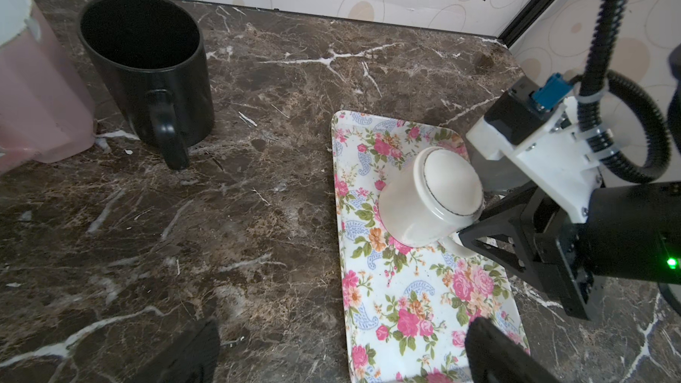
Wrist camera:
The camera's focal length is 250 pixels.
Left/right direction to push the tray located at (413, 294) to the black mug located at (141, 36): left.
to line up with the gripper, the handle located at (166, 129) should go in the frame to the right.
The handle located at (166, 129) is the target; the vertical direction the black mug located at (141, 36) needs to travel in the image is down.
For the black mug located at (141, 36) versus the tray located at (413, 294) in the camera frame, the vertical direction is up.
